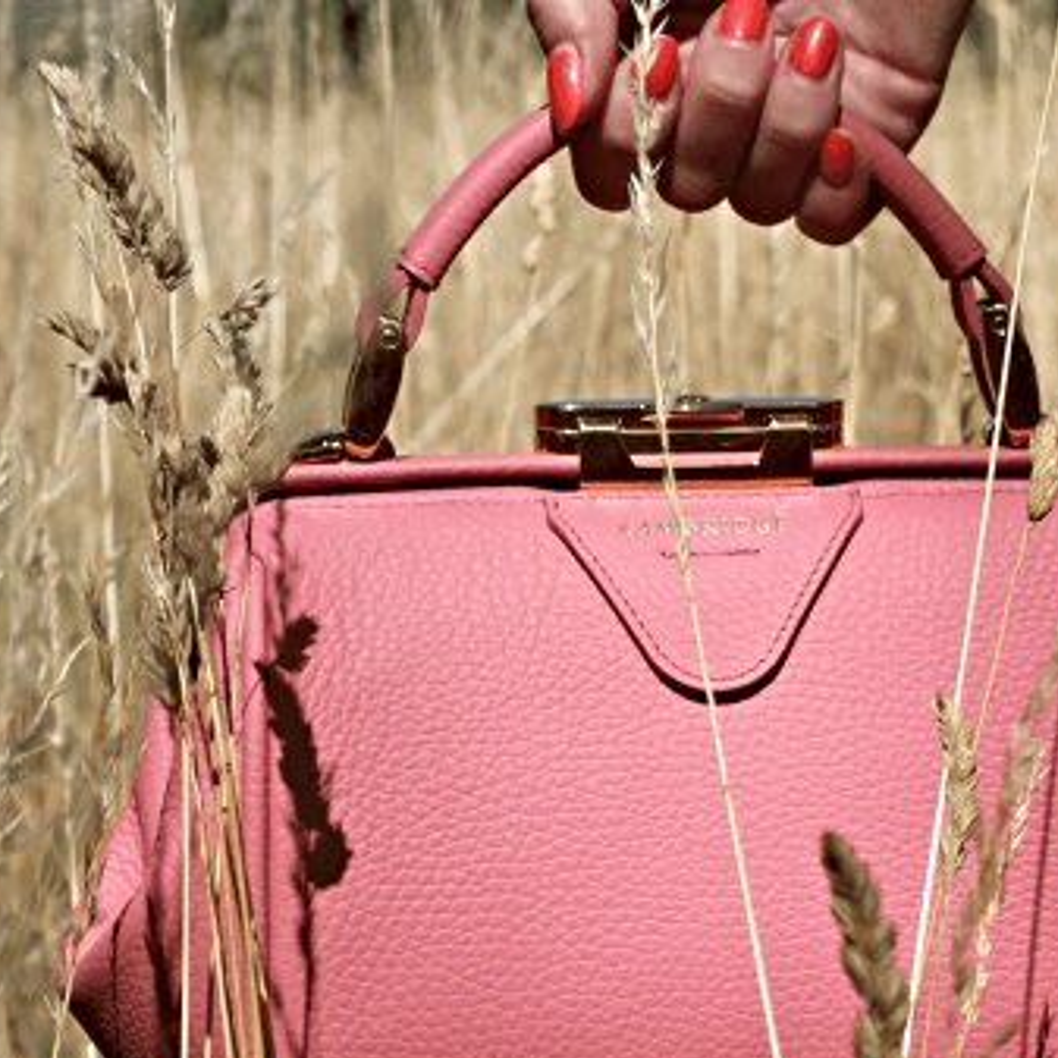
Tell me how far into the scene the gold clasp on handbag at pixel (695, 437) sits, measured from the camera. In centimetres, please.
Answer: 85.7 cm
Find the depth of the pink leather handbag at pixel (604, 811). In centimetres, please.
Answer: 82.8 cm
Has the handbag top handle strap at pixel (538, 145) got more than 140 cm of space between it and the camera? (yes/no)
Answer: no
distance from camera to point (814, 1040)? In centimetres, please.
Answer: 82.6 cm
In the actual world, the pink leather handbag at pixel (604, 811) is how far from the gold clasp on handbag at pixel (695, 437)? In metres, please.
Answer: 0.086 m
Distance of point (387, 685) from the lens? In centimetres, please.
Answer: 82.9 cm
